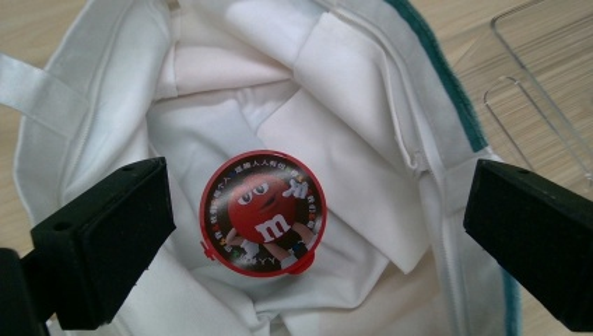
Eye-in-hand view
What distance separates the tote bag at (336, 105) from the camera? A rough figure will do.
22 cm

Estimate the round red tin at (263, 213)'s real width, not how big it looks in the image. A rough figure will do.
6 cm

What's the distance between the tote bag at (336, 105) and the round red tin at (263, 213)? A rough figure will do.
11 cm

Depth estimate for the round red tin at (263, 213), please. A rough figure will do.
15 cm

